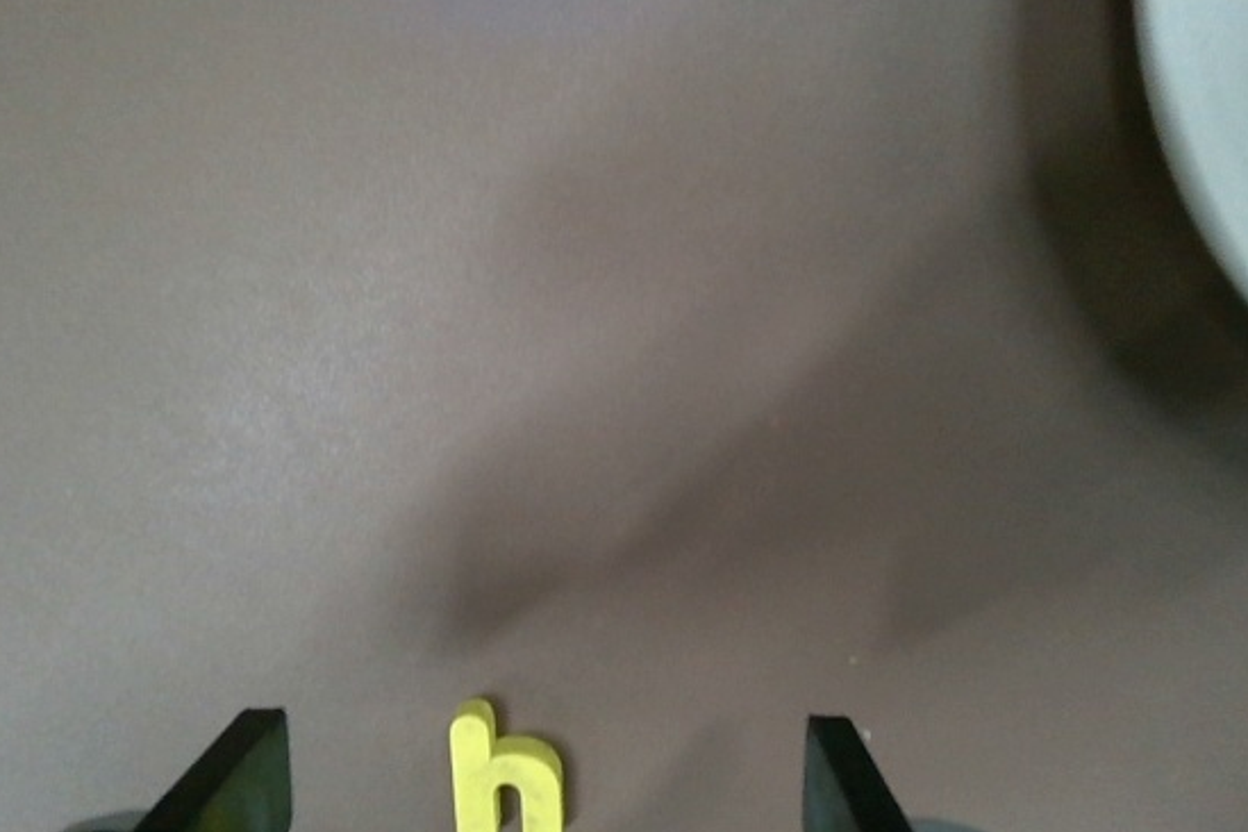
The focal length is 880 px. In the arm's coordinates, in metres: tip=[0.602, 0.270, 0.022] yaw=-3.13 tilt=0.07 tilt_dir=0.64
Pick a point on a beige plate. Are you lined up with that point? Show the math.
Beige plate: pixel (1244, 139)
Spot straight below the gripper: (568, 671)
Error right in the image: about 0.126 m
Error up in the image: about 0.108 m
Image right, in the arm's axes = (cos(yaw), sin(yaw)) = (cos(-3.13), sin(-3.13)) = (-1.000, -0.012)
Image up, in the arm's axes = (-sin(yaw), cos(yaw)) = (0.012, -1.000)
Move = error right * image right + error up * image up = 0.126 * (-1.000, -0.012) + 0.108 * (0.012, -1.000) = (-0.125, -0.110) m
New position = tip + move = (0.602, 0.270) + (-0.125, -0.110) = (0.477, 0.160) m
Length of the move = sqrt((-0.125)^2 + (-0.110)^2) = 0.167 m
Lined up (within 0.02 m)? 0.167 >= 0.02, so no
